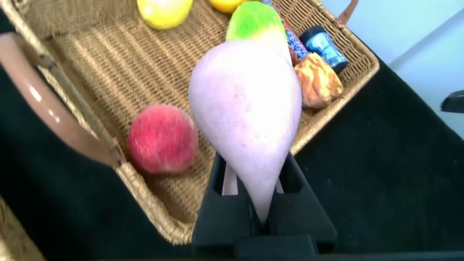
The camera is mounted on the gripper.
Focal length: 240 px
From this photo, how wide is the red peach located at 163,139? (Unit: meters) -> roughly 0.062 m
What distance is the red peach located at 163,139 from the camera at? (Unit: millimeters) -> roughly 198 mm
